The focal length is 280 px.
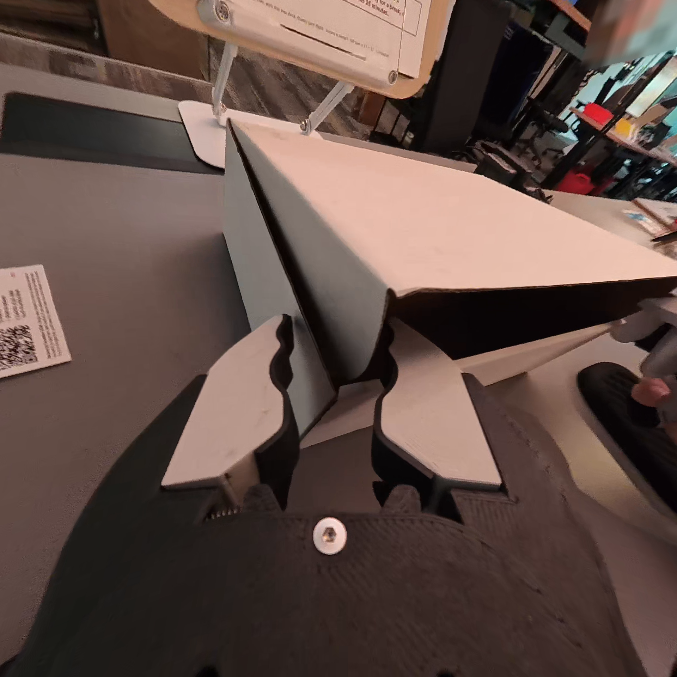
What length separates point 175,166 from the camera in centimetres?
32.8

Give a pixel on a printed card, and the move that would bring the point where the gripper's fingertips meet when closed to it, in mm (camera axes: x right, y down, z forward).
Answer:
(25, 318), offset (-206, -4, 44)

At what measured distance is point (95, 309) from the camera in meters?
0.207

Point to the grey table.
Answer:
(110,256)

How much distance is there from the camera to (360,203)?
0.131 meters

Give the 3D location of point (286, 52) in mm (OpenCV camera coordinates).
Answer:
(-51, -279, 278)

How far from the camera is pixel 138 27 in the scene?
5.738 feet

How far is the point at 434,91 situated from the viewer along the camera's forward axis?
0.961 meters

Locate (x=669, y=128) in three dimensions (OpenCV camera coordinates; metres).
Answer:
(4.659, -2.953, 3.995)

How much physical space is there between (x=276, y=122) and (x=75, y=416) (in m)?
0.510

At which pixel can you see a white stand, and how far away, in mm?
(311, 22), 279 mm

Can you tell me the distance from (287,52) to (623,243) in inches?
13.45

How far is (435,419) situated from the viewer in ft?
0.251

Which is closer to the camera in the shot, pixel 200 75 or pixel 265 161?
pixel 265 161

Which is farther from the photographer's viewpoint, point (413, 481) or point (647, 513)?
point (647, 513)

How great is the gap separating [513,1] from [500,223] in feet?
8.949

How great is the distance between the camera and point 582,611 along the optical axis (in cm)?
4.5

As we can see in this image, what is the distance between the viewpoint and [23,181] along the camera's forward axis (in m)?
0.245

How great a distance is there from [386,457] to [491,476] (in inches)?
0.93

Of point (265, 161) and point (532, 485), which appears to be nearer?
point (532, 485)
